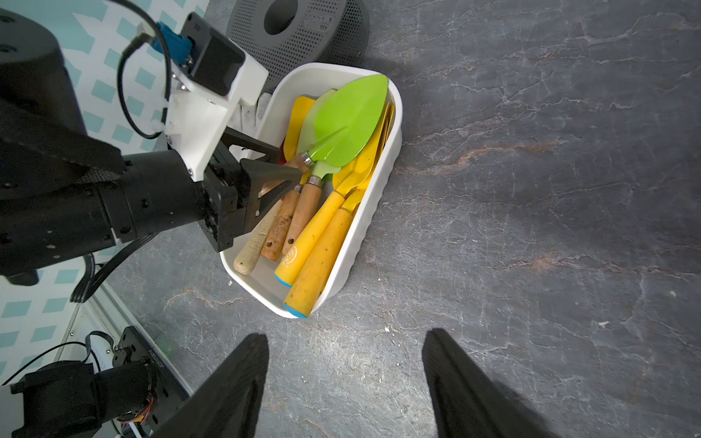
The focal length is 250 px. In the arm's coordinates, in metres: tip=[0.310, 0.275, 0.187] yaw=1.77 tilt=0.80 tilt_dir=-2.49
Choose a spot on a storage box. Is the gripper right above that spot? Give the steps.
Storage box: at (312, 78)
Where the gripper would land: (417, 306)
Gap right in the image ≈ -0.095 m
Gap up in the image ≈ 0.236 m
Image right, in the arm's axes = (cos(yaw), sin(yaw)) = (cos(1.77), sin(1.77)) = (-0.198, 0.980)
Image up, in the arm's axes = (-sin(yaw), cos(yaw)) = (-0.980, -0.198)
Move = gap right * image right + gap up * image up = -0.095 * (-0.198, 0.980) + 0.236 * (-0.980, -0.198) = (-0.212, -0.140) m
New position = tip + move = (0.310, 0.275) + (-0.212, -0.140) = (0.098, 0.135) m
Distance to move = sqrt((-0.212)^2 + (-0.140)^2) = 0.254 m
Lined up (within 0.02 m)? 0.254 >= 0.02, so no
